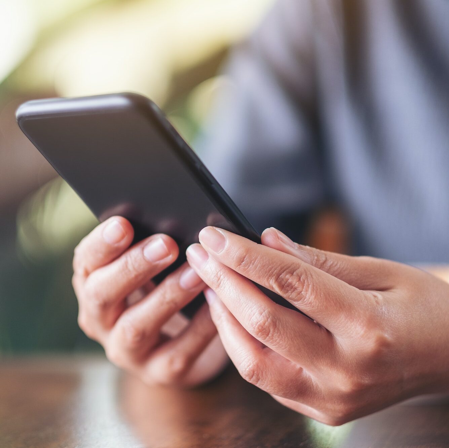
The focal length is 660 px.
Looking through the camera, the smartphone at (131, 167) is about 29 cm away.
